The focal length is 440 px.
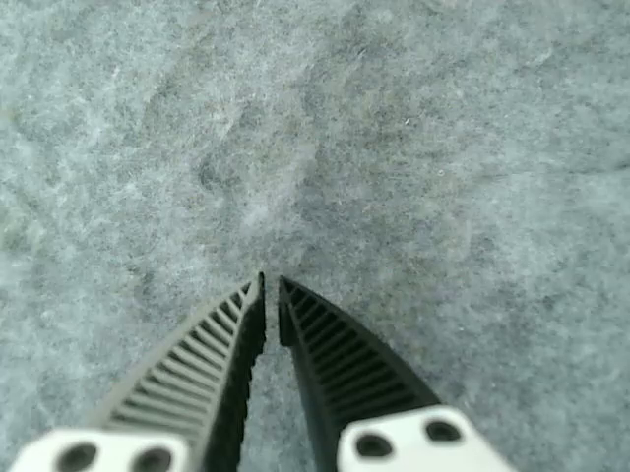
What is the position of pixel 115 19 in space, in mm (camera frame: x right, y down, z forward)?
(-73, -80, 164)

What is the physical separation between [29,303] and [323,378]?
10.5 centimetres

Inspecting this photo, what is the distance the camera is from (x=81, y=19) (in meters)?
0.164

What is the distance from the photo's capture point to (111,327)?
0.140 metres

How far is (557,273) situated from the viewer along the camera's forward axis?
0.141 m

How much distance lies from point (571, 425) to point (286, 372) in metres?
0.086

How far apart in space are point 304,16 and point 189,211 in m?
0.083

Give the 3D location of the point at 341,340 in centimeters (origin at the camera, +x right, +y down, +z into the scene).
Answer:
(0.7, 2.4, 10.4)

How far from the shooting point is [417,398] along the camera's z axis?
8.5cm

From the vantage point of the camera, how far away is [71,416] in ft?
0.441

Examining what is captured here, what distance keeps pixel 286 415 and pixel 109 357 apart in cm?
5.7

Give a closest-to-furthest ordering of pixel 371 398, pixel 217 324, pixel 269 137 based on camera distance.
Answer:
pixel 371 398 < pixel 217 324 < pixel 269 137

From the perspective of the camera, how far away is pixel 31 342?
139 mm

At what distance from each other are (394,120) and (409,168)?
1.8 centimetres

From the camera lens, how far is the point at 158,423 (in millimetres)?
80

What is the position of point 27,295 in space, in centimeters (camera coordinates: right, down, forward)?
(-9.1, 1.8, 14.2)

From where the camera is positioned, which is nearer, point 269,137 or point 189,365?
point 189,365

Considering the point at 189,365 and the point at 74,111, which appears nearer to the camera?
the point at 189,365

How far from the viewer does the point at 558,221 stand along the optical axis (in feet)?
0.476

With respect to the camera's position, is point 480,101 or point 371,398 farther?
point 480,101

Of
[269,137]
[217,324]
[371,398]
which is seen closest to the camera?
[371,398]

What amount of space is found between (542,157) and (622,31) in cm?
6.0

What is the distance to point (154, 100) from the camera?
156mm
